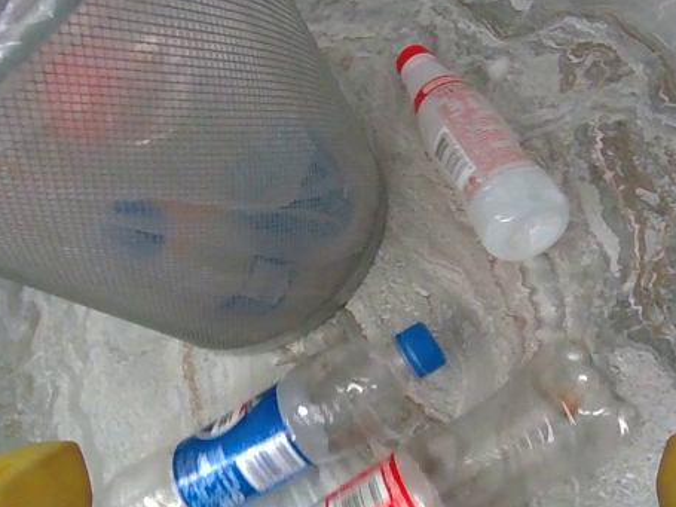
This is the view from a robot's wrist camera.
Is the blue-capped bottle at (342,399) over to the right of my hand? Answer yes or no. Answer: no
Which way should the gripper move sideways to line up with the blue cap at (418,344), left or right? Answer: right
